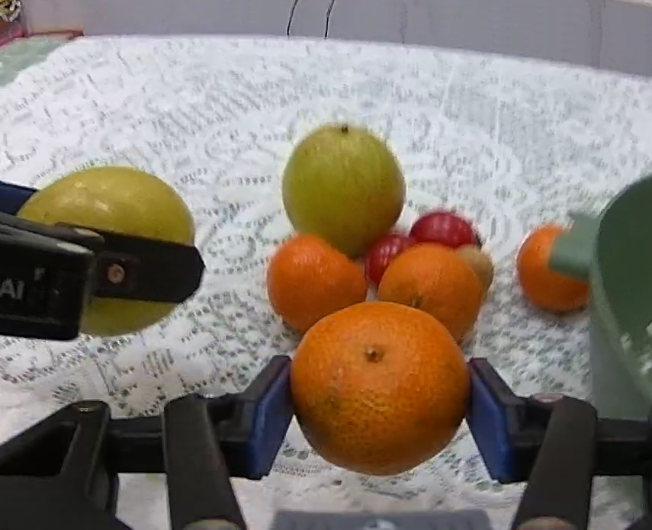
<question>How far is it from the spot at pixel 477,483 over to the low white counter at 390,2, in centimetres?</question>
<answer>154.0 cm.</answer>
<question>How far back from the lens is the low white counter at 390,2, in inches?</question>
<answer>58.9 in.</answer>
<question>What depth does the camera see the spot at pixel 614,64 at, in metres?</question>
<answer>1.395 m.</answer>
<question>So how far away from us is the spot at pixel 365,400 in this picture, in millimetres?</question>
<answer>119 mm.</answer>
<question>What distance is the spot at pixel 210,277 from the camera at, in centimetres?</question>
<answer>30.2 cm.</answer>
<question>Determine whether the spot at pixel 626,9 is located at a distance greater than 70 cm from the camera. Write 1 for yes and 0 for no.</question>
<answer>1</answer>
